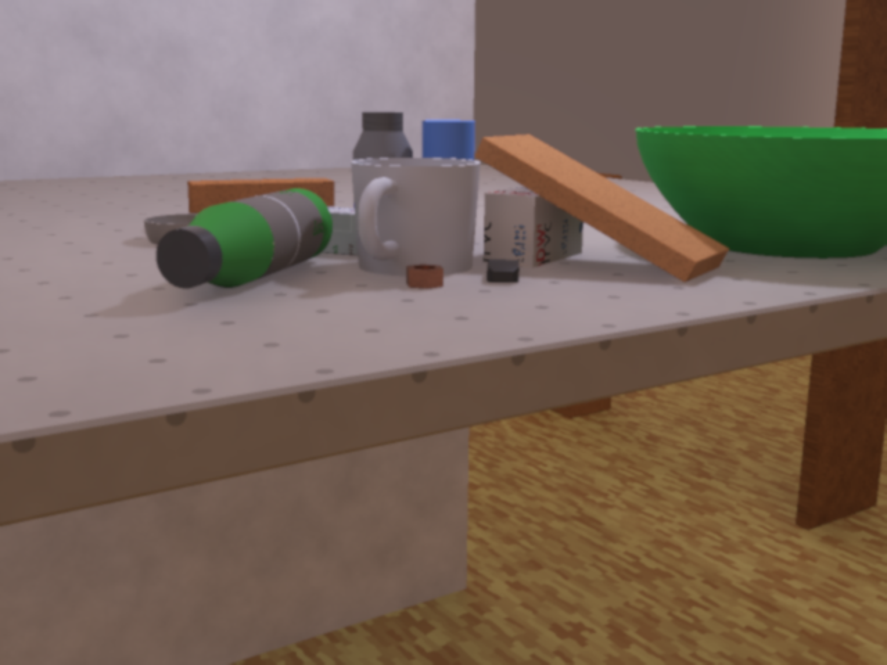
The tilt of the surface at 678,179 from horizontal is 60 degrees.
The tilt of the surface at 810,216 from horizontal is 50 degrees.
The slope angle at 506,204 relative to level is 90 degrees.
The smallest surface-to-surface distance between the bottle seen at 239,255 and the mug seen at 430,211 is 0.017 meters.
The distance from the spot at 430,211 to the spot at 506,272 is 0.057 meters.
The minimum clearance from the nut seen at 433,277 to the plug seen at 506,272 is 0.026 meters.
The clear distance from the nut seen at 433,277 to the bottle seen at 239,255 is 0.067 meters.
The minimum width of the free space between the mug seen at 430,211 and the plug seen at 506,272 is 0.014 meters.
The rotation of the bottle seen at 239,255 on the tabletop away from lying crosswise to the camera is 74 degrees.
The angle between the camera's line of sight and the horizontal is 13 degrees.
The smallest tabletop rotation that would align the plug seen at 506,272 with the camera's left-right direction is 86 degrees.
